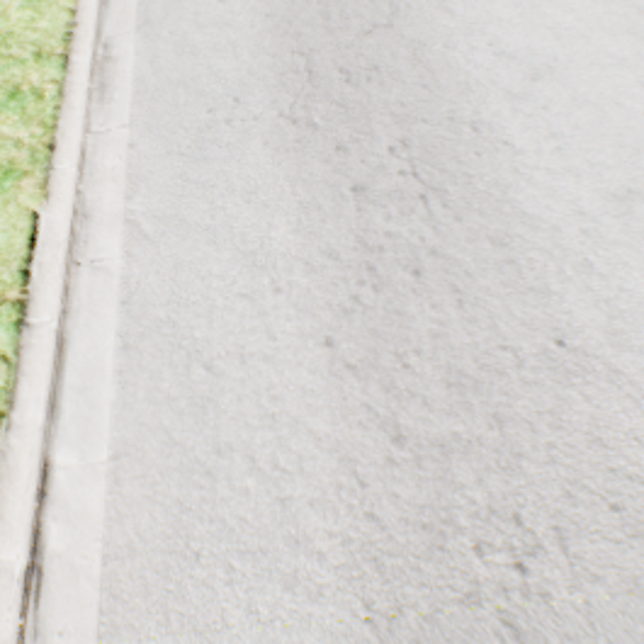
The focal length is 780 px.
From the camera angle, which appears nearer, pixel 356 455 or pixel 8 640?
pixel 8 640

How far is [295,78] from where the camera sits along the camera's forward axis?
18.7 feet

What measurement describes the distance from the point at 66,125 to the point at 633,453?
4.08m

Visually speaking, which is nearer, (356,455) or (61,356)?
(356,455)

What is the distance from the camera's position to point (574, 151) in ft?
16.5

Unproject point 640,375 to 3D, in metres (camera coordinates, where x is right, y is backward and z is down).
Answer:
(1.45, -4.08, 0.20)

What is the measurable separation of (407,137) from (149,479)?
2788mm

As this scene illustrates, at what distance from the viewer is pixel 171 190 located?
5070 millimetres

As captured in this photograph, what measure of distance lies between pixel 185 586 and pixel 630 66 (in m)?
4.38

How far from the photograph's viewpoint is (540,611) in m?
3.48

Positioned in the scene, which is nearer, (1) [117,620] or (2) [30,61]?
(1) [117,620]

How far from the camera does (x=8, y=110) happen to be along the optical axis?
18.3 ft

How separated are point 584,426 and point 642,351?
0.54m

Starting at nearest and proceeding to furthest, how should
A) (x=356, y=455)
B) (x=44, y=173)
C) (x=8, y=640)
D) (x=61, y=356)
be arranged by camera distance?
(x=8, y=640) < (x=356, y=455) < (x=61, y=356) < (x=44, y=173)

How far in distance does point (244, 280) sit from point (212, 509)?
4.45 ft

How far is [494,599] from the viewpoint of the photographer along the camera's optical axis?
3.51 metres

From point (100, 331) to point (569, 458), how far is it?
2.46 m

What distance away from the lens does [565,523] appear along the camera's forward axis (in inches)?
145

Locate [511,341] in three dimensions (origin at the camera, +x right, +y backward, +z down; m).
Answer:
(0.92, -4.22, 0.06)

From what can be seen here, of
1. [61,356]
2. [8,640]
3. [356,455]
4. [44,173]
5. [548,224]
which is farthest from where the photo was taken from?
[44,173]

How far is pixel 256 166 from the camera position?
16.9ft

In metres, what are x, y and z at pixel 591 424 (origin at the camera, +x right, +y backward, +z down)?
(1.18, -3.94, 0.41)

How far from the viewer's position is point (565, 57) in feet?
18.4
